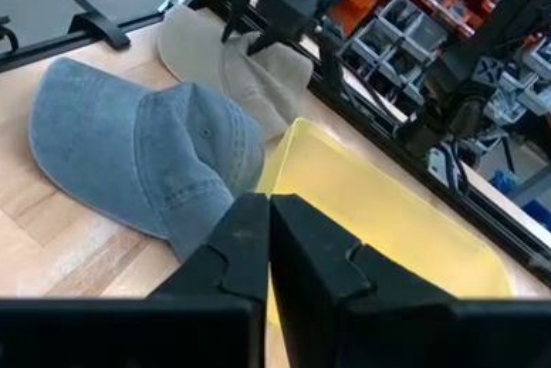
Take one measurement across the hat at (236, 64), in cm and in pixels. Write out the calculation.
True size: about 19.6 cm
Edge pixels: (164, 15), (301, 109)
Size in pixels = sqrt((301 - 164)^2 + (109 - 15)^2) = 166 px
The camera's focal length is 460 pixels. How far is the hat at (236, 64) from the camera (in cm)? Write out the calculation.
Depth = focal length * true size / size in pixels = 460 * 19.6 / 166 = 54.3 cm
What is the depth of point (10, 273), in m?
0.26
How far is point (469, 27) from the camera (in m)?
1.77
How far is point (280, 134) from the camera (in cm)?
48.3
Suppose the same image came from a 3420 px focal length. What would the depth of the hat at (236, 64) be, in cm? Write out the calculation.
Depth = focal length * true size / size in pixels = 3420 * 19.6 / 166 = 403.8 cm
